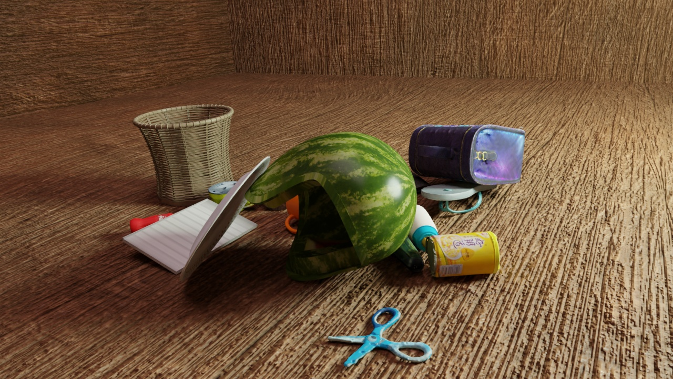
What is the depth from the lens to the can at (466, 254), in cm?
76.3
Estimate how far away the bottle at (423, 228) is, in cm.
86.6
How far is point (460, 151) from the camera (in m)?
1.004
